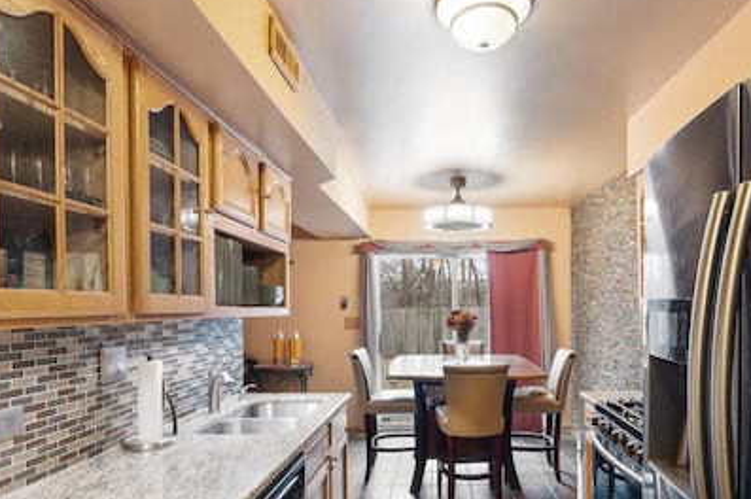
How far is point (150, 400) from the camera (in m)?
1.664
